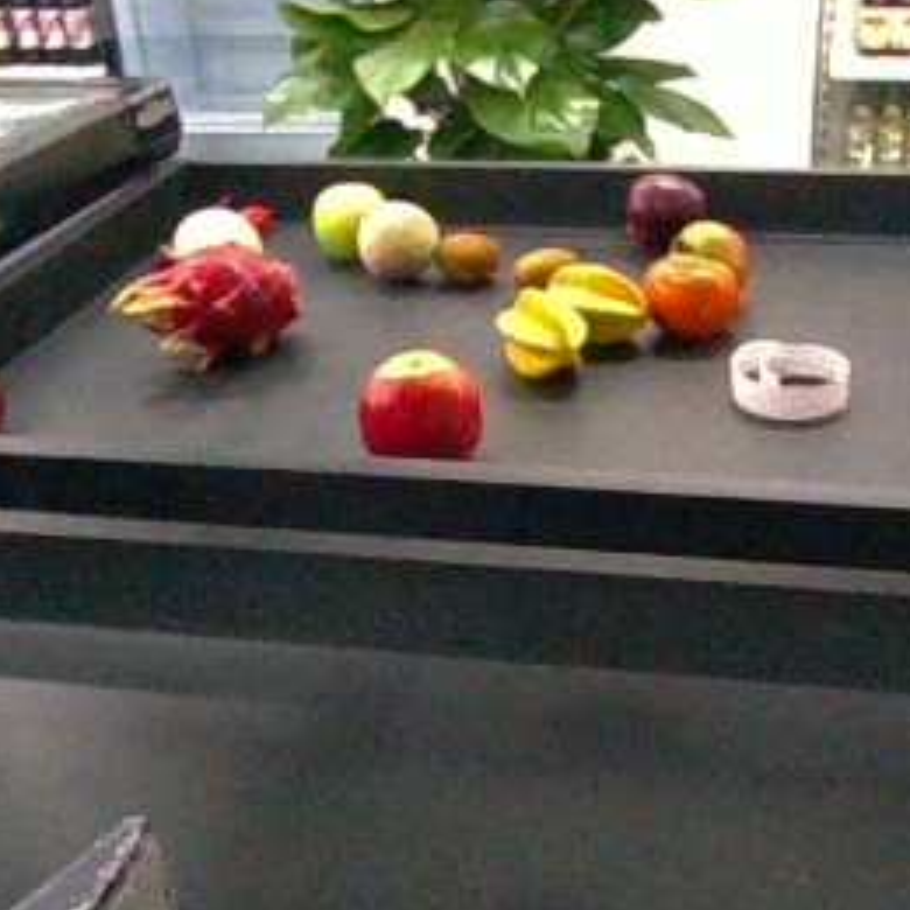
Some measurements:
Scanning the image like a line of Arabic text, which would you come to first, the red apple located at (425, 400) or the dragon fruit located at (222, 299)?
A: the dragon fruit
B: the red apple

B

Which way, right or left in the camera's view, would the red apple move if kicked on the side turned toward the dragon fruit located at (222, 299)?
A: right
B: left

A

